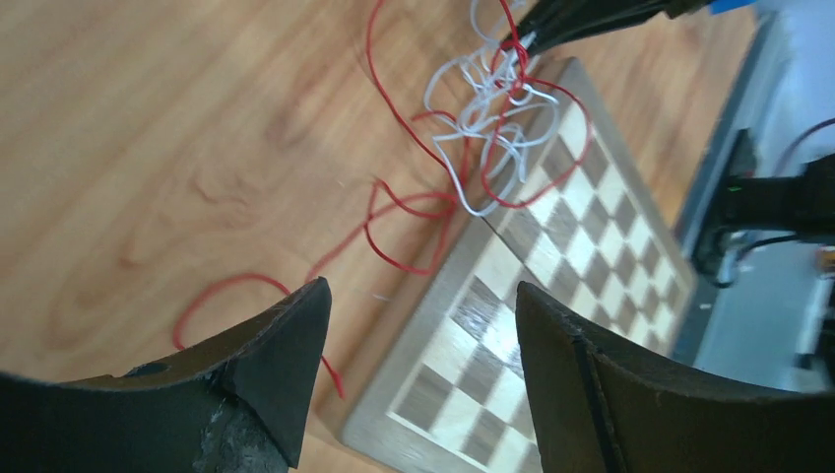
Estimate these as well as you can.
Is the chessboard at [439, 419] less than 60 mm away from the gripper tips or not? Write 1 for yes and 0 for no.
Answer: 0
